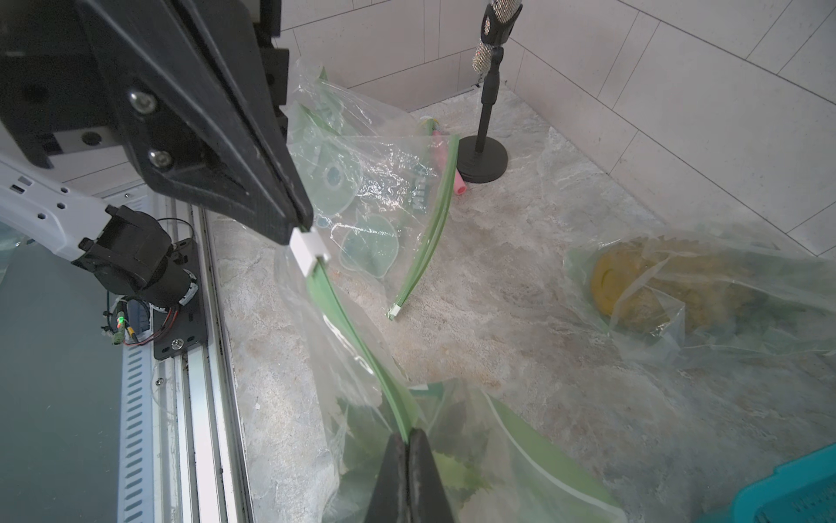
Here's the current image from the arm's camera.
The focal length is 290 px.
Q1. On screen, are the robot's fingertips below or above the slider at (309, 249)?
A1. below

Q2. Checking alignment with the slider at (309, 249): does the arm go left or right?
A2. left

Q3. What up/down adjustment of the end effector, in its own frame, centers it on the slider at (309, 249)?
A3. 49 mm up

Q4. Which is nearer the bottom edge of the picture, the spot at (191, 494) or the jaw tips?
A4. the spot at (191, 494)

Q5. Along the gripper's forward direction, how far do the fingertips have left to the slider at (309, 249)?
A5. around 37 mm

